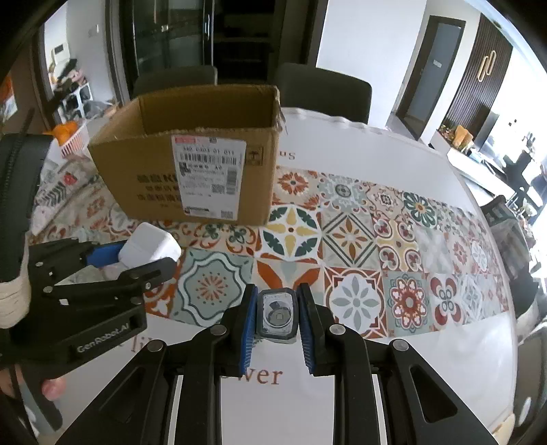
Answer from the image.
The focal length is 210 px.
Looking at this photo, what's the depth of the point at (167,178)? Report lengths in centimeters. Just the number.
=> 21.6
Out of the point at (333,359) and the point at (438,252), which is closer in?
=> point at (333,359)
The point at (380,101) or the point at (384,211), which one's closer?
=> point at (384,211)
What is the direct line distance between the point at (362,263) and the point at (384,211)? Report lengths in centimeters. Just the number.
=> 13.1
